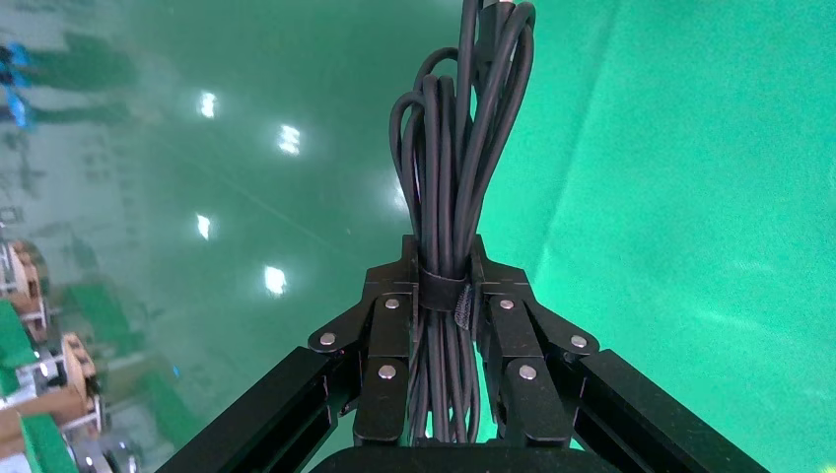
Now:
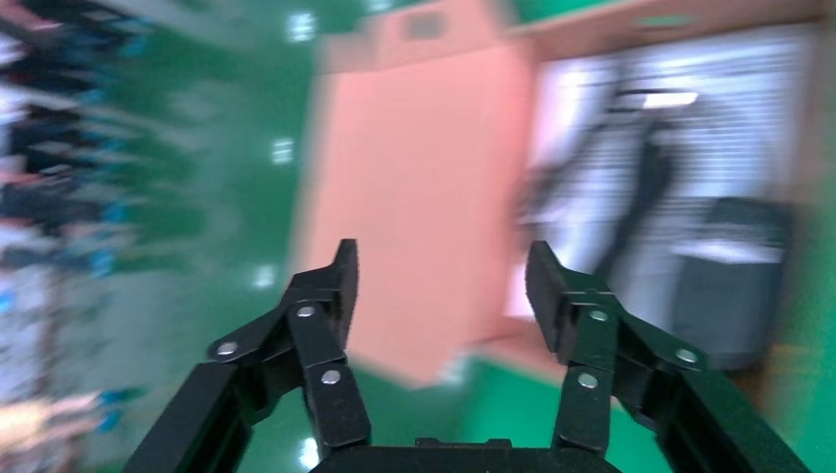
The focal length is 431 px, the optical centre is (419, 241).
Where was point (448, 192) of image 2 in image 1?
out of view
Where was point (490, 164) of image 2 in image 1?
out of view
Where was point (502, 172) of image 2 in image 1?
out of view
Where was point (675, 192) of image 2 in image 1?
out of view
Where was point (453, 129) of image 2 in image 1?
out of view
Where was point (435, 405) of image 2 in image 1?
[403, 51]
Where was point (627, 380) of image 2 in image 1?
on the gripper
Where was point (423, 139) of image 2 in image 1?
out of view
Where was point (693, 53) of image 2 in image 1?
out of view
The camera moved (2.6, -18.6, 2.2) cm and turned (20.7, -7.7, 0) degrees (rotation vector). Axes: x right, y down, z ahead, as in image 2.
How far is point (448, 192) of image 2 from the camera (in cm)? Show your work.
Match in image 1: out of view, so can't triangulate
Depth by eye ~ 41.4 cm
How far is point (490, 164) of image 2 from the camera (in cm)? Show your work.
Match in image 1: out of view, so can't triangulate
Depth by eye ~ 38.2 cm
